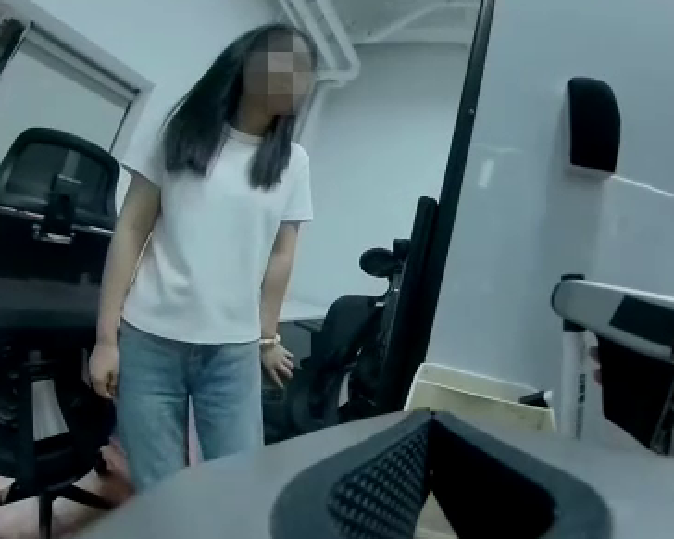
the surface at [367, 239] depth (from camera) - 81.2 inches.
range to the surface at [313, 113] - 94.5 inches.
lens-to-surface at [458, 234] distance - 10.3 inches.
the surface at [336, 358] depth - 46.8 inches.
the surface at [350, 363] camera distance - 48.7 inches.
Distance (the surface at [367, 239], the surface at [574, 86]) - 73.8 inches.
